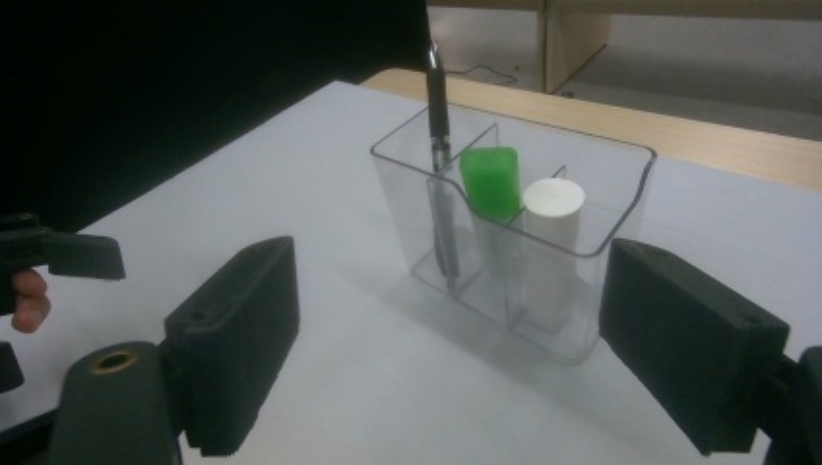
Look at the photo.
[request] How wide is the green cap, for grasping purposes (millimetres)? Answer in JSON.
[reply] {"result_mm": 22}
